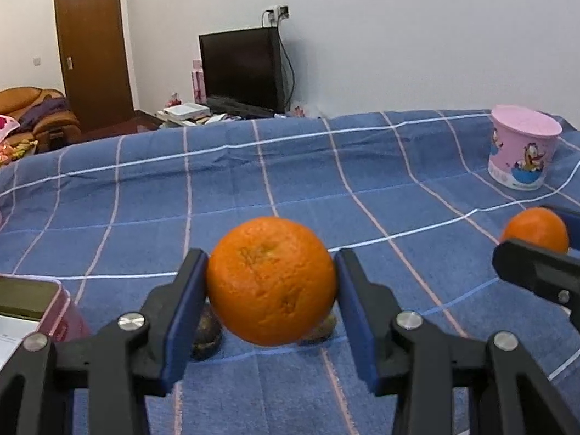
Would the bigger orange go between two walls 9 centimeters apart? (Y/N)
Y
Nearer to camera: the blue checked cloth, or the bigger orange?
the bigger orange
